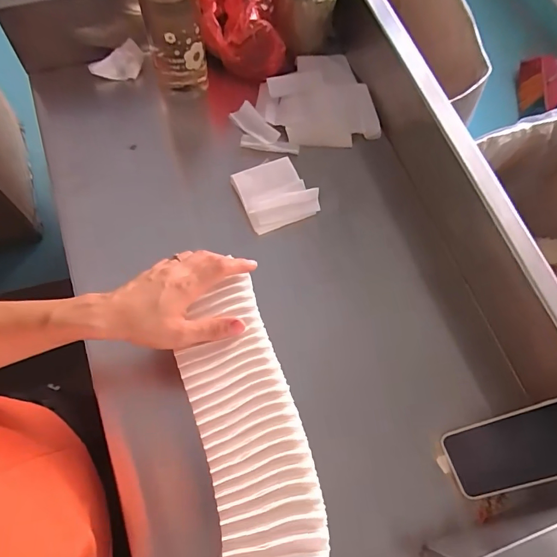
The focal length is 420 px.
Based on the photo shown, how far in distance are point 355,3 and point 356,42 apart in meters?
0.06

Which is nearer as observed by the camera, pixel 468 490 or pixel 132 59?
pixel 468 490

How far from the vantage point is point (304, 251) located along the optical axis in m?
0.61

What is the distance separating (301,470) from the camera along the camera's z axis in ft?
1.25

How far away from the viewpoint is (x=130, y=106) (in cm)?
71.2

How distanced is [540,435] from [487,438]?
5.3 cm

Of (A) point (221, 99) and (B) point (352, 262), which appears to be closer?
(B) point (352, 262)

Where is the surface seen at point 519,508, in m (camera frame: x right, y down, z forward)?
(0.266, 0.257, 0.449)

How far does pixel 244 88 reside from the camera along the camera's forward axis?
69.2 centimetres

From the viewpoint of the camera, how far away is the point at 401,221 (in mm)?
646

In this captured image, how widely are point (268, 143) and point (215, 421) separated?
1.396 ft

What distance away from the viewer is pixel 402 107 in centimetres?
66.6

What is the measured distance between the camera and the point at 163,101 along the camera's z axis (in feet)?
2.31

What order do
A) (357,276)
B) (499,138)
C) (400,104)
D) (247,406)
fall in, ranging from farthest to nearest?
(499,138) > (400,104) > (357,276) > (247,406)

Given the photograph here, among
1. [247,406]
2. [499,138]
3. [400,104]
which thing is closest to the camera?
[247,406]

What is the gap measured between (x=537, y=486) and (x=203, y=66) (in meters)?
0.73

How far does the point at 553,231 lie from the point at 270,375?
32.15 inches

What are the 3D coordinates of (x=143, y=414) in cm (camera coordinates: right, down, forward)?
(-18.6, 18.9, 56.1)

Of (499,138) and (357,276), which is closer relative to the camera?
(357,276)

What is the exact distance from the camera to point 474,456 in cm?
46.8

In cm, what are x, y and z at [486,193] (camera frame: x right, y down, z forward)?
(24.2, -9.5, 50.7)

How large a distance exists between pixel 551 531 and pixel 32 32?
884 mm

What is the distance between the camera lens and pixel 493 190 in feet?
1.65
